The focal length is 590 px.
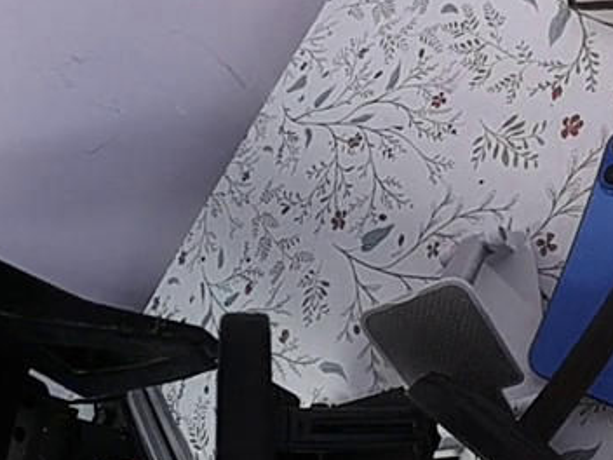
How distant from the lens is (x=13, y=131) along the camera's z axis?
0.619 m

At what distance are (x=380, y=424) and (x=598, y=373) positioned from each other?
0.127m

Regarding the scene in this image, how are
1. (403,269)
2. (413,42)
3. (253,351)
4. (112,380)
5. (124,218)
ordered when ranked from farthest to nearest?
(124,218) > (413,42) > (403,269) > (112,380) > (253,351)

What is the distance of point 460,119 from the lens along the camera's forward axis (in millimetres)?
429

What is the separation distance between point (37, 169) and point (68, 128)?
6.3 centimetres

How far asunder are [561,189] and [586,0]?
0.437 ft

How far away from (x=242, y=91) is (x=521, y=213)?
0.467 meters

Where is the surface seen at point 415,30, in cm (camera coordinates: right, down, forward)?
(10.1, -17.9, 51.3)

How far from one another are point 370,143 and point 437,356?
0.832ft

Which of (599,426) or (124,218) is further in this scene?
(124,218)

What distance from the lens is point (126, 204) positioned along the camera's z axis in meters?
0.717

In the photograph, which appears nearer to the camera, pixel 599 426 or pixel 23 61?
pixel 599 426

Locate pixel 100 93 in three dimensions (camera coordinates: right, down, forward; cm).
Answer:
(-24.0, -16.1, 65.3)

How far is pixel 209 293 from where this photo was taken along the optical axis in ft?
1.958

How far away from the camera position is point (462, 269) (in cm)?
33.7

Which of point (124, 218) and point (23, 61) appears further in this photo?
point (124, 218)

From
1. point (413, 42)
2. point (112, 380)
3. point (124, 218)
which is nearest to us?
point (112, 380)

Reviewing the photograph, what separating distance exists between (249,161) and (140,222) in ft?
0.609

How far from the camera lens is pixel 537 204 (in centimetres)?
34.9

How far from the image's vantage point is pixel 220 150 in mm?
751

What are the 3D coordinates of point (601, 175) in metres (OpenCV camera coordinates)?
(0.165, -0.030, 0.303)

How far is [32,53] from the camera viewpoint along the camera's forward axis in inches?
23.55

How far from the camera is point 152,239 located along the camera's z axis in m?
0.749
